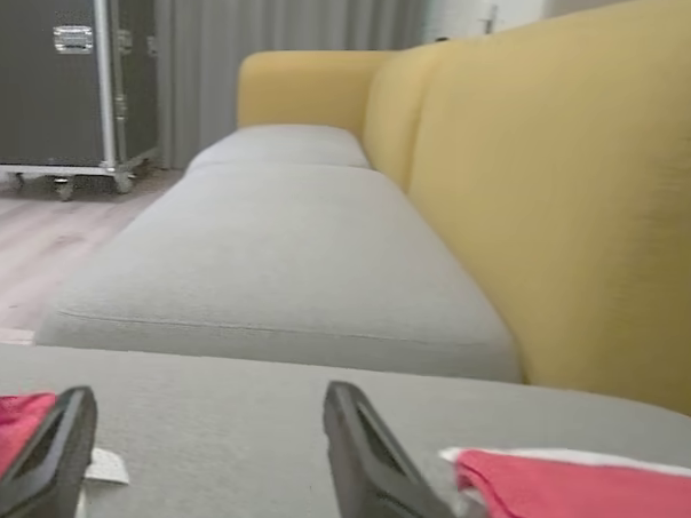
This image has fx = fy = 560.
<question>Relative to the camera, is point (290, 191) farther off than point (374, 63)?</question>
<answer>no</answer>
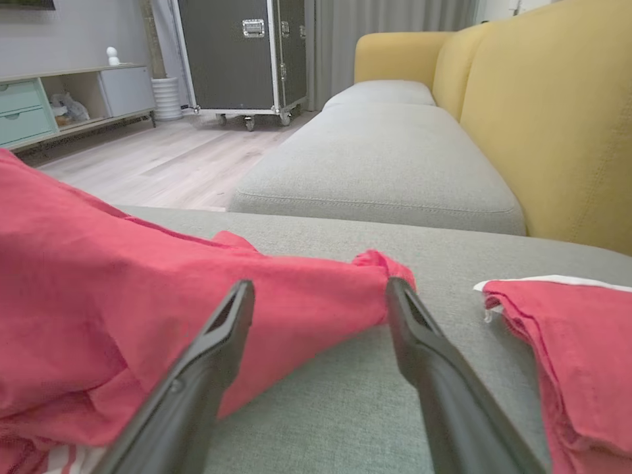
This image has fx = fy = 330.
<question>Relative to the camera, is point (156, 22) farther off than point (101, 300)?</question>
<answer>yes</answer>
